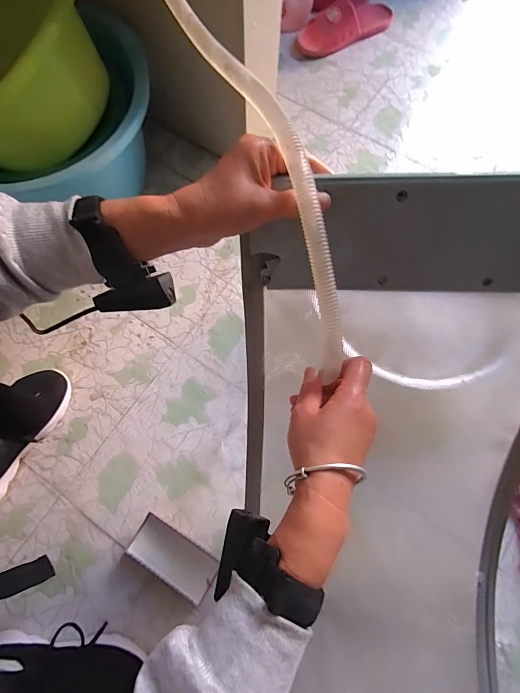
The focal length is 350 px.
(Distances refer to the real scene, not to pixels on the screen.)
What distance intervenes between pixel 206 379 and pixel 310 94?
0.67 m

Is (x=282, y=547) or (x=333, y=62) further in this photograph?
(x=333, y=62)

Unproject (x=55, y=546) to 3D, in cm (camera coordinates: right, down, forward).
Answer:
(-31.4, 30.6, 51.7)

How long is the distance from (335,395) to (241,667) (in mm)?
190

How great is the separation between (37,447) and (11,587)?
0.21m

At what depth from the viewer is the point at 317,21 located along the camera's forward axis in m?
0.80

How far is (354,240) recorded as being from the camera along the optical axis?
0.31 metres

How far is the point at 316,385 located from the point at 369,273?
0.378 feet

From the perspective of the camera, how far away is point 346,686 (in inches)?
19.16

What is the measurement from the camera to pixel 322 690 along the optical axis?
485 mm

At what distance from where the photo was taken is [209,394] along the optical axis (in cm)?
59.1

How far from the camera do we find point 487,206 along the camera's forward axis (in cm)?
28.2

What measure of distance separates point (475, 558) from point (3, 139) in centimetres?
88.3

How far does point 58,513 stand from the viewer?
52.9 centimetres

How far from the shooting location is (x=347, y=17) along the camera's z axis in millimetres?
762

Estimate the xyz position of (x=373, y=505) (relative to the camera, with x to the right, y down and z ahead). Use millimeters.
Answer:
(171, 240, 530)

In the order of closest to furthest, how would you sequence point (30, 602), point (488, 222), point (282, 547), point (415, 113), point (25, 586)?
1. point (282, 547)
2. point (488, 222)
3. point (25, 586)
4. point (30, 602)
5. point (415, 113)

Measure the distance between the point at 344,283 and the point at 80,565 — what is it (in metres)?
0.55

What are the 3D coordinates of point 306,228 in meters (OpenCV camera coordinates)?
(0.035, -0.089, 0.266)

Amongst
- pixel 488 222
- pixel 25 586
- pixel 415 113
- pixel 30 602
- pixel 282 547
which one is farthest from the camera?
pixel 415 113

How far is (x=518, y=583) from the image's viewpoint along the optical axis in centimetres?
51.6

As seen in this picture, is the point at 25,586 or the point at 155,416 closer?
the point at 25,586
